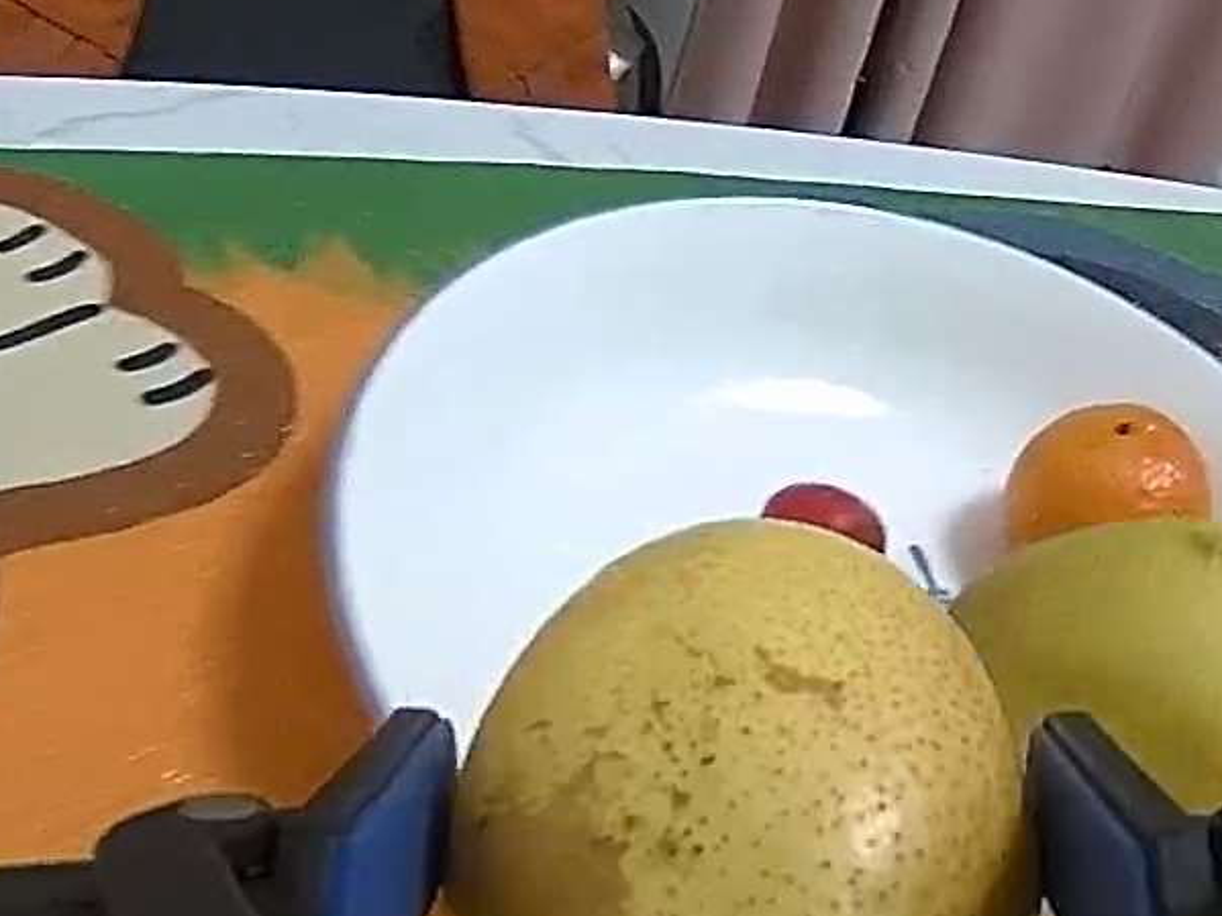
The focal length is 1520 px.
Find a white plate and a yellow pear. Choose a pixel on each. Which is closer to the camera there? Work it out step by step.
White plate: at (623, 378), depth ≈ 30.3 cm
Yellow pear: at (737, 821), depth ≈ 11.9 cm
Depths: 11.9 < 30.3
Answer: yellow pear
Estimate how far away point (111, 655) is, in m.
0.25
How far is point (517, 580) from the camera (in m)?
0.26
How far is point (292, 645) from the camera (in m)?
0.26
